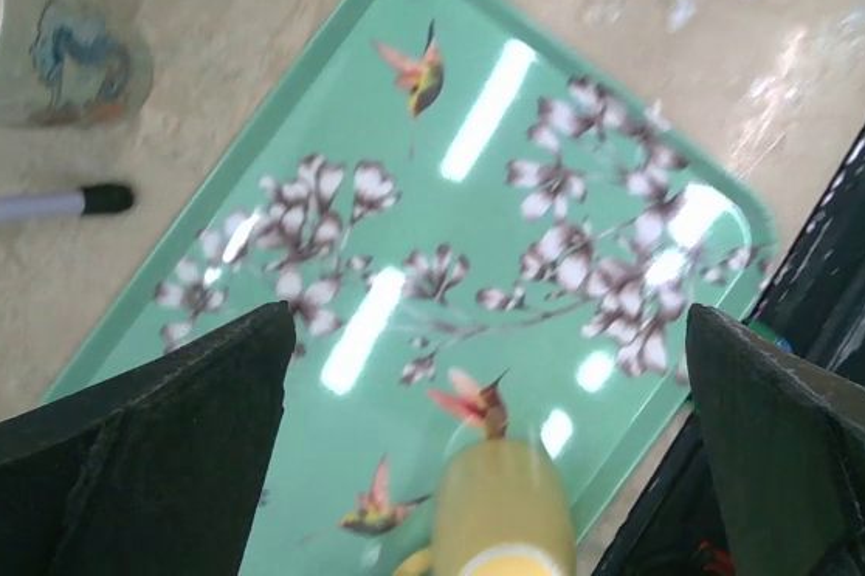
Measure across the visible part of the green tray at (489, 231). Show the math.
Physical span ≈ 30.9 cm
Edge pixels: (216, 168), (626, 474)
Apparent span = sqrt((626 - 216)^2 + (474 - 168)^2) = 512 px
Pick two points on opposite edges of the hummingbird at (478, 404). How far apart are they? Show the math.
Physical span ≈ 4.4 cm
Edge pixels: (434, 401), (505, 406)
Apparent span = sqrt((505 - 434)^2 + (406 - 401)^2) = 71 px
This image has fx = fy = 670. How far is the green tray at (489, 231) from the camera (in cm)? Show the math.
Distance from the camera = focal length * physical span / apparent span = 670 * 30.9 / 512 = 40.4 cm
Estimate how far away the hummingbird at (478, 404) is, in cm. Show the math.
Distance from the camera = focal length * physical span / apparent span = 670 * 4.4 / 71 = 41.5 cm
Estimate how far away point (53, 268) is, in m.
0.397
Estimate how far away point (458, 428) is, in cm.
41.0
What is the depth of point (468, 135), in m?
0.408
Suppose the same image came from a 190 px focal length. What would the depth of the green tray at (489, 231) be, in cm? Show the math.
Distance from the camera = focal length * physical span / apparent span = 190 * 30.9 / 512 = 11.5 cm
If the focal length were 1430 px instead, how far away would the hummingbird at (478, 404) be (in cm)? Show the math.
Distance from the camera = focal length * physical span / apparent span = 1430 * 4.4 / 71 = 88.6 cm
